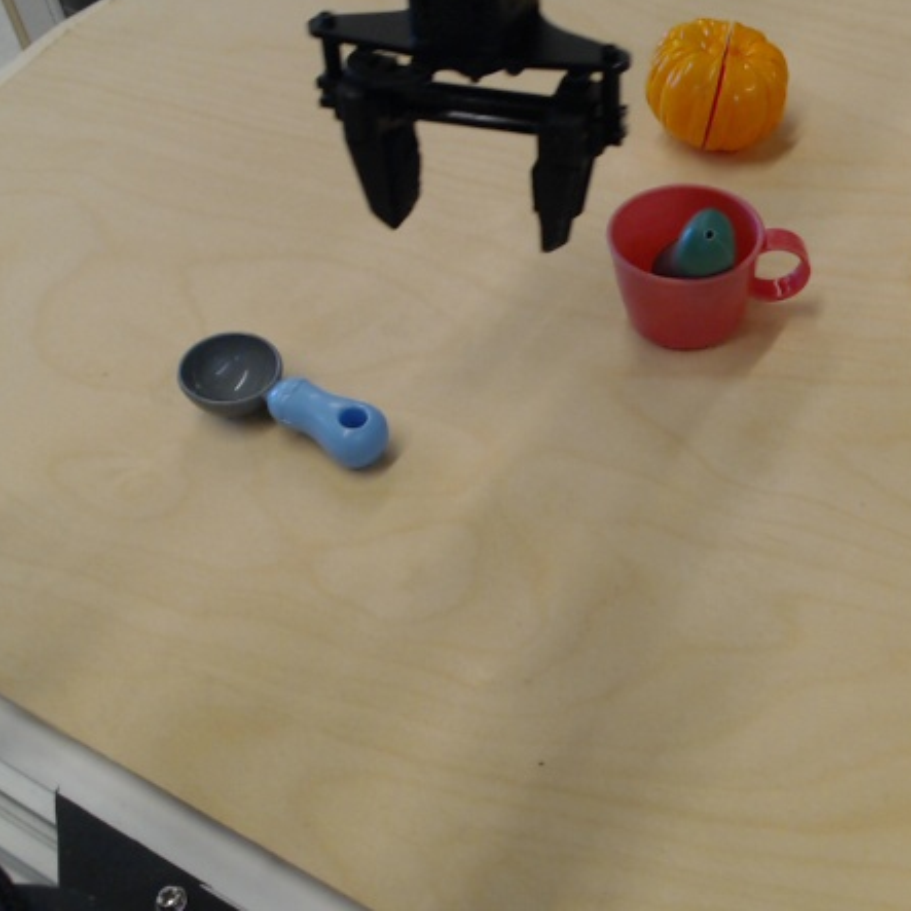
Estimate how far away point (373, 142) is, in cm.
40.2
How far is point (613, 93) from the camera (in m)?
0.385
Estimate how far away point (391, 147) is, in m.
0.411
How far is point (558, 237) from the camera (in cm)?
41.1
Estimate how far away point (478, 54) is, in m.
0.377
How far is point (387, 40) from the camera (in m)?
0.385
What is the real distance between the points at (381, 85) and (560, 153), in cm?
6.4
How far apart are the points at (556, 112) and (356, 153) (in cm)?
7.0
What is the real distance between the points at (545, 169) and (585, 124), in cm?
1.9
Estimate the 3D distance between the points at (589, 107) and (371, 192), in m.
0.082
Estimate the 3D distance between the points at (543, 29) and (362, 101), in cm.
6.1
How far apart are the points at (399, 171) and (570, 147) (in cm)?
7.0
